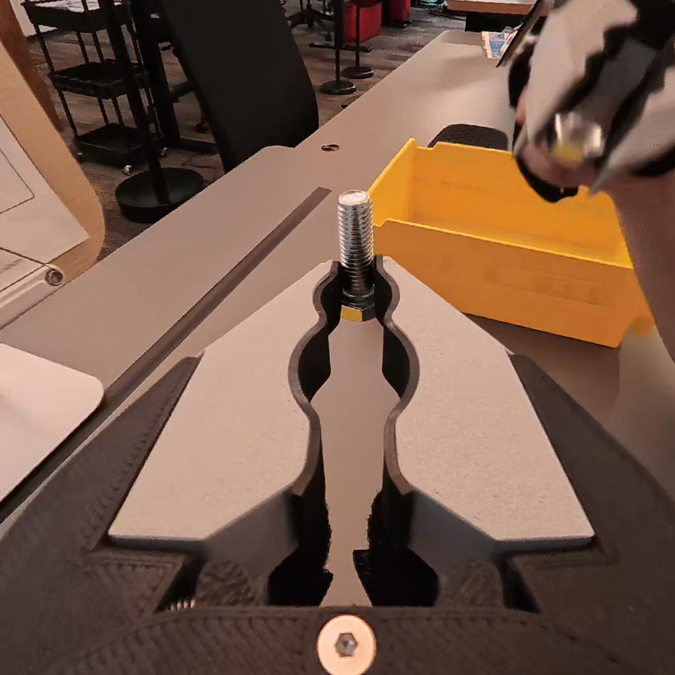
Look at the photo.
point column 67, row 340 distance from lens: 19.8 in
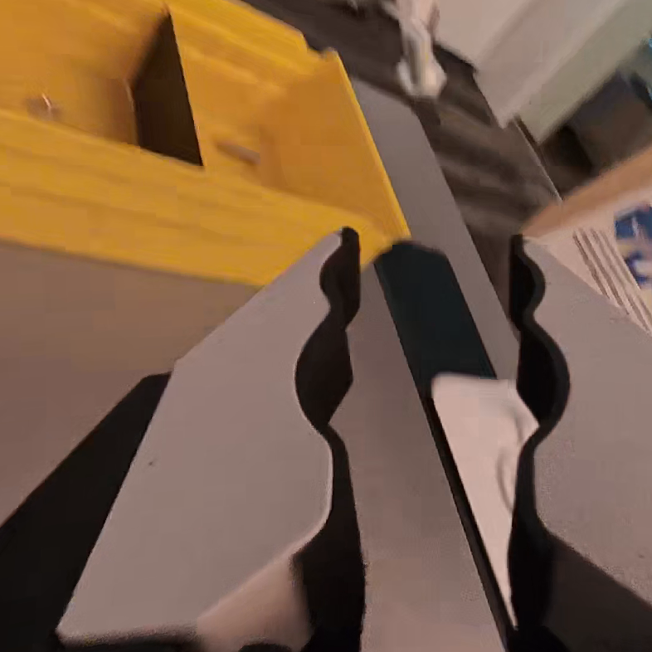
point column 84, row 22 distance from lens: 20.4 in
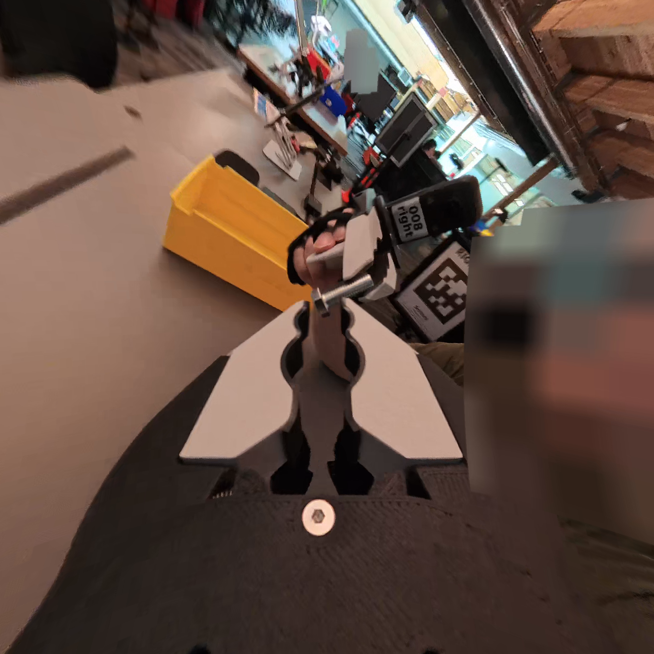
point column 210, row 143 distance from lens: 33.5 in
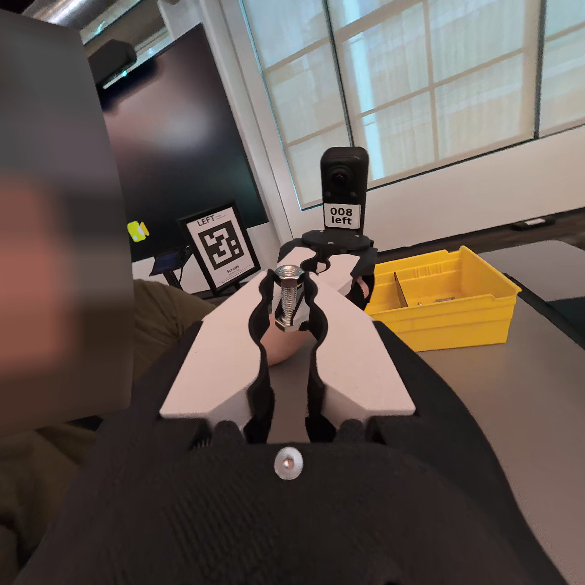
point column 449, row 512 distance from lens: 1.7 in
